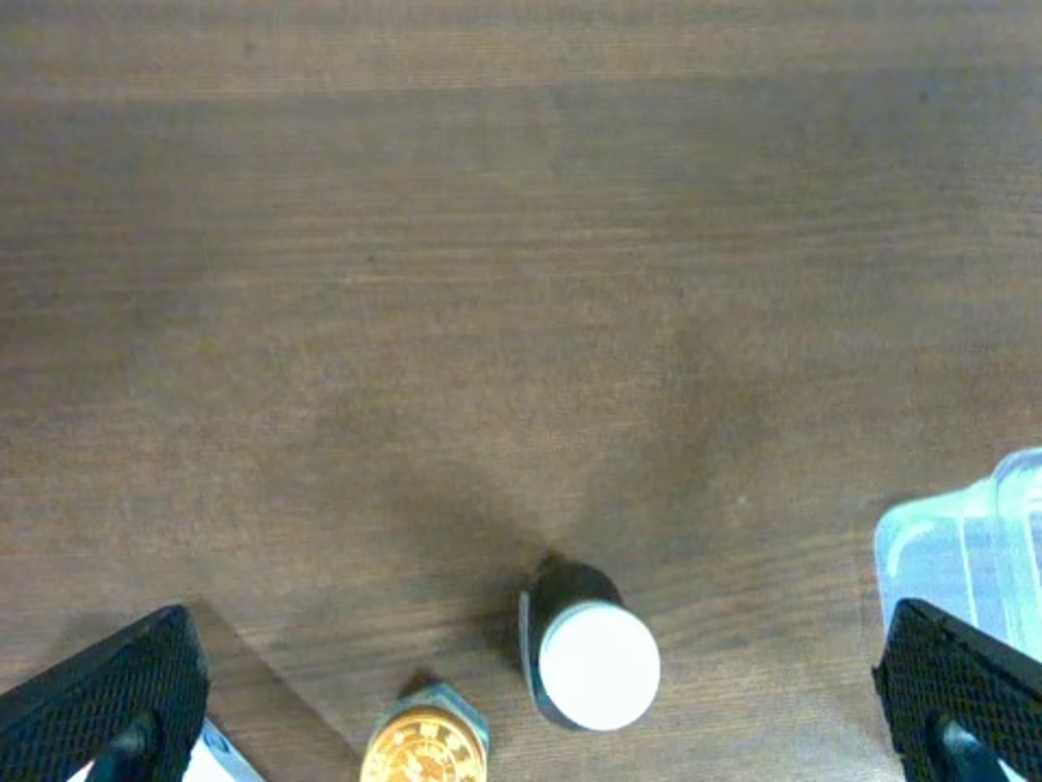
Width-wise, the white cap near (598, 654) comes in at 3.1 cm.
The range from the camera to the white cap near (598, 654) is 18.0 cm.
